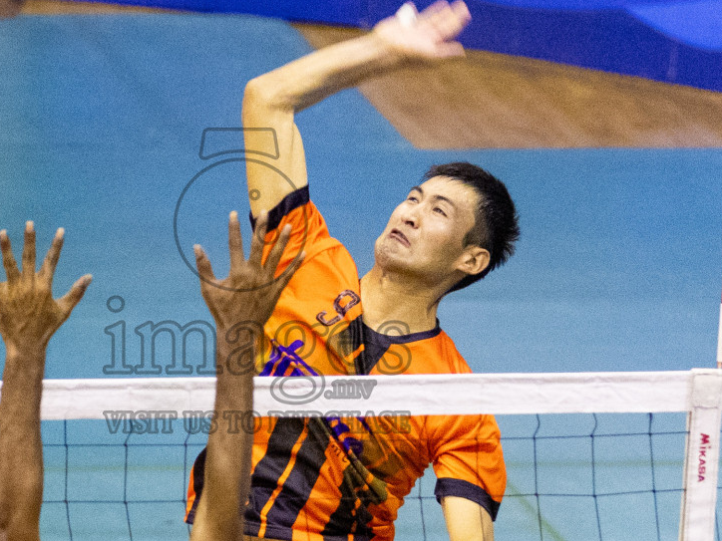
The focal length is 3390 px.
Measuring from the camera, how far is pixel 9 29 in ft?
86.5

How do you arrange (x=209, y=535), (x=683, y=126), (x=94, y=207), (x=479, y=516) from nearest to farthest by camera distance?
(x=209, y=535), (x=479, y=516), (x=94, y=207), (x=683, y=126)

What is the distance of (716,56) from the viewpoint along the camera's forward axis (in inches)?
989

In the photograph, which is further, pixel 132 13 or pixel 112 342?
pixel 132 13

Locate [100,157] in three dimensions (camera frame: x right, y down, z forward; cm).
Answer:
(-168, -73, 2174)

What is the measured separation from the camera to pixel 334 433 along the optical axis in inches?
344

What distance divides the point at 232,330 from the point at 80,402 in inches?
49.1

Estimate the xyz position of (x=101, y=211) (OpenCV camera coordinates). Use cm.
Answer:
(-155, -35, 2017)

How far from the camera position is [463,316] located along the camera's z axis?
58.8ft

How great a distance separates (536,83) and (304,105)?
16.8m

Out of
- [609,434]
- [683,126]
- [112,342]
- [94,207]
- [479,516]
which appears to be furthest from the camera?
[683,126]

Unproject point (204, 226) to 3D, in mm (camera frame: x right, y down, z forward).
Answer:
(-919, -258, 19920)

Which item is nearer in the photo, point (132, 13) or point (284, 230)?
point (284, 230)

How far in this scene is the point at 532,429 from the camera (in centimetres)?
1562

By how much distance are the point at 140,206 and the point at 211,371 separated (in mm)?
6881

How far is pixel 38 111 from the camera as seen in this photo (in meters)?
23.1

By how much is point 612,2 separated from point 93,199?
254 inches

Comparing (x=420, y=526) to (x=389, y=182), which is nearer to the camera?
(x=420, y=526)

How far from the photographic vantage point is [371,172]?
21639 millimetres

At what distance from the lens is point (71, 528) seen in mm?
13561

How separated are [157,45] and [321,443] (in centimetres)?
1758

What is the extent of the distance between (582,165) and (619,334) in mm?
5023

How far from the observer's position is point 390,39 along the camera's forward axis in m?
8.61
